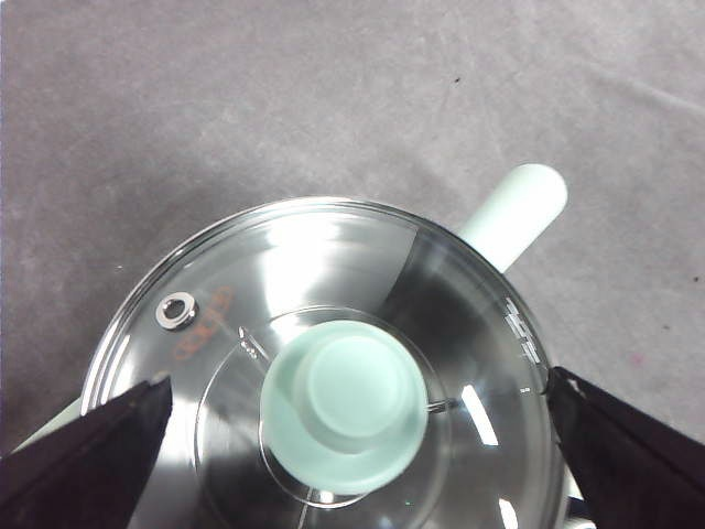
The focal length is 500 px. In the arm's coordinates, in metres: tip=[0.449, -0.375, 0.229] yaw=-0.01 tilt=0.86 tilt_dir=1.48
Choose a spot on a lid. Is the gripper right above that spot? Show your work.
Lid: at (321, 376)
Spot straight below the gripper: (363, 388)
Gap right in the image ≈ -0.011 m
Gap up in the image ≈ 0.003 m
Image right, in the arm's axes = (cos(yaw), sin(yaw)) = (cos(-0.01), sin(-0.01)) = (1.000, -0.010)
Image up, in the arm's axes = (-sin(yaw), cos(yaw)) = (0.010, 1.000)
Move = gap right * image right + gap up * image up = -0.011 * (1.000, -0.010) + 0.003 * (0.010, 1.000) = (-0.011, 0.003) m
New position = tip + move = (0.449, -0.375) + (-0.011, 0.003) = (0.438, -0.372) m
Length of the move = sqrt((-0.011)^2 + 0.003^2) = 0.011 m
Lined up (within 0.02 m)? 0.011 < 0.02, so yes
